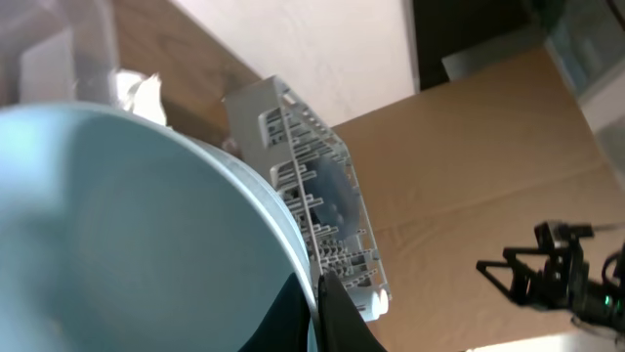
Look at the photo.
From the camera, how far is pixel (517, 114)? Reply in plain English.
Relative to the camera, pixel (517, 114) sits at a depth of 98.6 centimeters.

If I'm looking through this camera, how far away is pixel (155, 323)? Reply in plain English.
The camera depth at pixel (155, 323) is 13.2 centimeters.

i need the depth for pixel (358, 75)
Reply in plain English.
Pixel (358, 75) has a depth from the camera of 90.1 centimeters.

